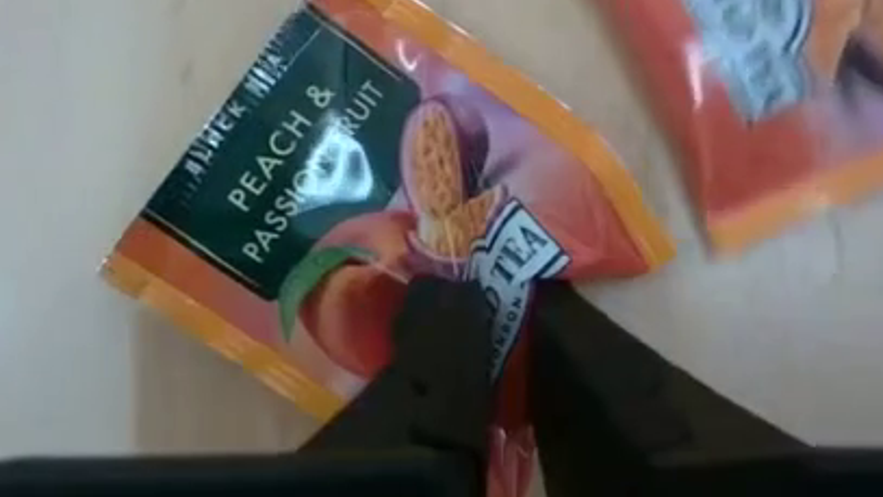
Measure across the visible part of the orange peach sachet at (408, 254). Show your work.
True size ≈ 5.6 cm
Edges: (302, 408), (530, 81)
Apparent size = √((530 − 302)² + (408 − 81)²) = 399 px
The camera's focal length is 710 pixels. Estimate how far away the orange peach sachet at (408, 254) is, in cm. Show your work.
Distance = focal length × true size ÷ apparent size = 710 × 5.6 ÷ 399 = 10.0 cm
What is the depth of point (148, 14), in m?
0.122
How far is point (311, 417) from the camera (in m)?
0.104
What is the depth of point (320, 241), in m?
0.098
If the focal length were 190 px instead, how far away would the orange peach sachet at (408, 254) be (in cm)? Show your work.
Distance = focal length × true size ÷ apparent size = 190 × 5.6 ÷ 399 = 2.7 cm
